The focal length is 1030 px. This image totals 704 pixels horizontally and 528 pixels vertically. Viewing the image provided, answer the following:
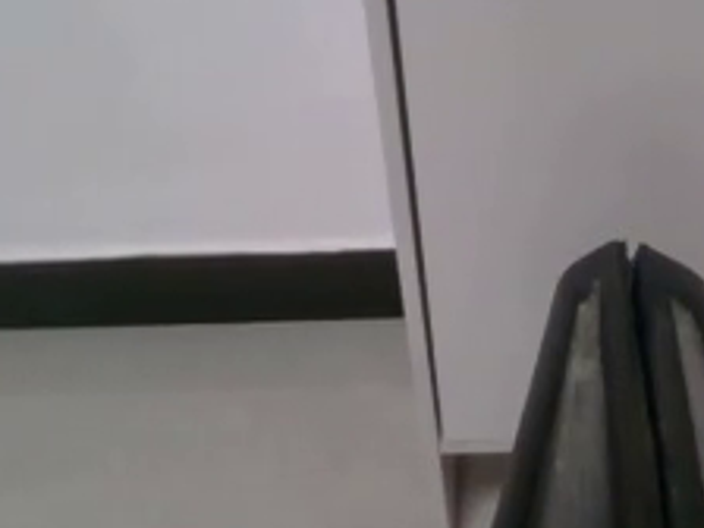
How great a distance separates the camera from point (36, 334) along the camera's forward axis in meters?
0.938

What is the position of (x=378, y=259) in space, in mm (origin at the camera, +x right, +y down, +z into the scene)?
(24, -4, 853)

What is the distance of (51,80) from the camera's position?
0.793 meters

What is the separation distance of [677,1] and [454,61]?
0.309ft

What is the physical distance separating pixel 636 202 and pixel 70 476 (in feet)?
1.708

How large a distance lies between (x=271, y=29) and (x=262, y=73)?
0.118 feet

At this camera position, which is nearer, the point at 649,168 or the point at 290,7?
the point at 649,168

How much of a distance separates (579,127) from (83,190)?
50.5 centimetres

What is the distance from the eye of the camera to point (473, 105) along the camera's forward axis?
1.459 ft

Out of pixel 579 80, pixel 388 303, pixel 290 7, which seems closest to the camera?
pixel 579 80

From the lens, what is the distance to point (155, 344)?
912 millimetres

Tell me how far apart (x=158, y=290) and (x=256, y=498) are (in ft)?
0.690

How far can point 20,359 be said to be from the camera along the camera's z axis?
3.009 ft

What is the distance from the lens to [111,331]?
3.048ft

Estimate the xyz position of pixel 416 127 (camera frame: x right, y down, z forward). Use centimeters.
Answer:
(2.9, -5.9, 45.2)

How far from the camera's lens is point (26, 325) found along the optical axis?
93.5cm

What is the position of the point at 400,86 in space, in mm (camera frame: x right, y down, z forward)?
(22, -74, 439)

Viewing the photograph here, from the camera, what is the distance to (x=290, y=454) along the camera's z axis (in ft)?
2.647

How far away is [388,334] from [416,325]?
0.353 metres

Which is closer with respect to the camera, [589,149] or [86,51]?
[589,149]

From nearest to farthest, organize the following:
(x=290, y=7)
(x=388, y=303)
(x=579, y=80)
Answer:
(x=579, y=80), (x=290, y=7), (x=388, y=303)

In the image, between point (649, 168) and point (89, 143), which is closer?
point (649, 168)

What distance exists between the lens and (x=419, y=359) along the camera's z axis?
544 mm
